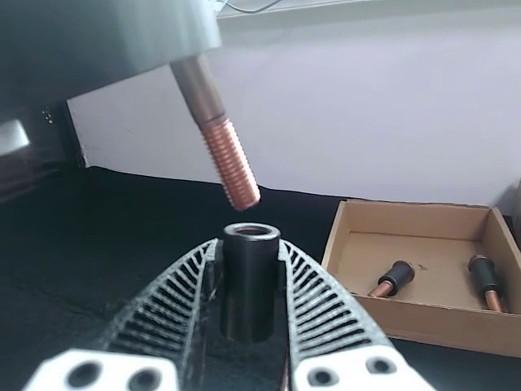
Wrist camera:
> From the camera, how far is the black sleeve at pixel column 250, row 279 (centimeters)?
I'd say 12.4 cm.
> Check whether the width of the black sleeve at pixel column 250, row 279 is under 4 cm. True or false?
True.
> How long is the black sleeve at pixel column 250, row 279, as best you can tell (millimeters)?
Maybe 41 mm.
